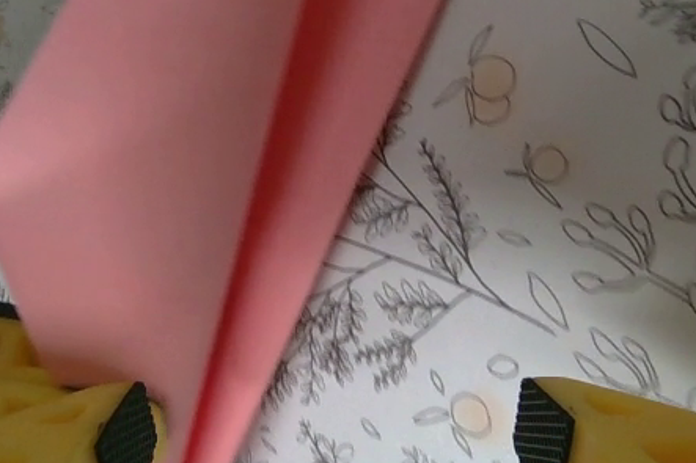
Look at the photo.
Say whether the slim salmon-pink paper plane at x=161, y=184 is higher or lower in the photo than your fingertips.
higher

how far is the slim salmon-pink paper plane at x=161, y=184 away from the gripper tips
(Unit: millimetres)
49 millimetres

